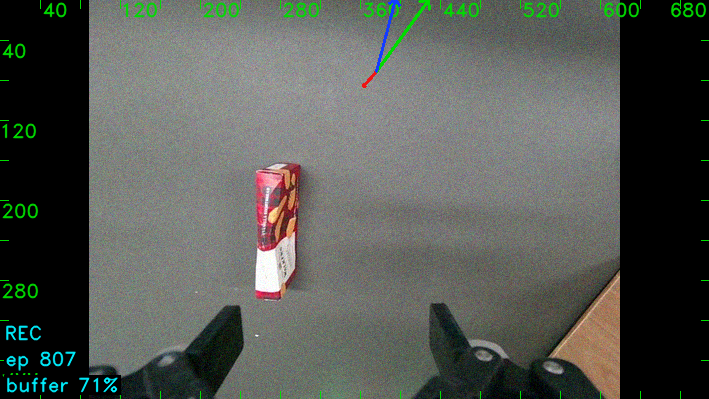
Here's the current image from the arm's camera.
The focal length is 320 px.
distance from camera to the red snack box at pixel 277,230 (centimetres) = 47.1
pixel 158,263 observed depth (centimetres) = 57.9
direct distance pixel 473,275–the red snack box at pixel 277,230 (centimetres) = 35.9
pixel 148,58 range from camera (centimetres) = 49.6
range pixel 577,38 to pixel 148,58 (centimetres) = 65.6
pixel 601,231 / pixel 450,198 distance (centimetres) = 27.5
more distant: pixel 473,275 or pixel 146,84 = pixel 473,275
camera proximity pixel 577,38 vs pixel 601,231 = pixel 577,38
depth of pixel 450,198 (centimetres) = 54.7
